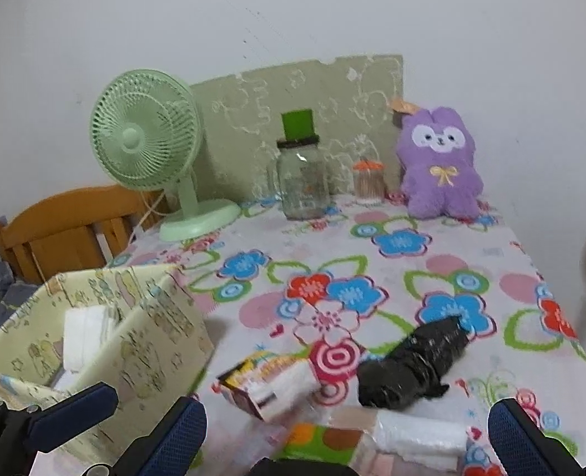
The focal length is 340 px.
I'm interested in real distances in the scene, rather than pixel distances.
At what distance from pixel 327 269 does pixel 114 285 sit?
0.818ft

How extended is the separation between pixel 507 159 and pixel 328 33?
16.75 inches

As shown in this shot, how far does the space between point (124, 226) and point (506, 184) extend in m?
0.914

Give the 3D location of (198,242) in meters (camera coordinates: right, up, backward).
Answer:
(-0.166, -0.004, -0.587)

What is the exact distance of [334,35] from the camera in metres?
0.573

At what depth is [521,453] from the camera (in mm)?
65

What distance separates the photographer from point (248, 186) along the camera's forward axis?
2.454ft

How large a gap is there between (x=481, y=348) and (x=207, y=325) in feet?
0.906

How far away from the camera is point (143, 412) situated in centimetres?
20.4

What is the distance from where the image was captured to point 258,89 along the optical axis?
65.3 centimetres

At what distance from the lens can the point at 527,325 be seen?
0.263 m

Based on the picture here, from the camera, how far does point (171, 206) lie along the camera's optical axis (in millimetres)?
815

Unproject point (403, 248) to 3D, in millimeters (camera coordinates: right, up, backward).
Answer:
(147, -11, -440)

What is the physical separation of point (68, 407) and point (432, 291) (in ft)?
1.116

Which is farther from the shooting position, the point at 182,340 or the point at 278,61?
the point at 278,61

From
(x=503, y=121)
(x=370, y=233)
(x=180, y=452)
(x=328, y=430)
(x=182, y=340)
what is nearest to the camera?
(x=180, y=452)

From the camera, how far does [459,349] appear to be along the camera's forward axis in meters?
0.227

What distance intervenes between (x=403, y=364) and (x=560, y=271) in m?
0.689

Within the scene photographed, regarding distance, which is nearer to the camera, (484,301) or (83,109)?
(484,301)

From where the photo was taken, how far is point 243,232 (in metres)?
0.589

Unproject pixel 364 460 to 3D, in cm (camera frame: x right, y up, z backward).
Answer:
(3.9, -12.8, -16.5)

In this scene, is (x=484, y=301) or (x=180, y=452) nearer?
(x=180, y=452)

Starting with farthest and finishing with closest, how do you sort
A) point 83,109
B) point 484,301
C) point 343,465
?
point 83,109
point 484,301
point 343,465
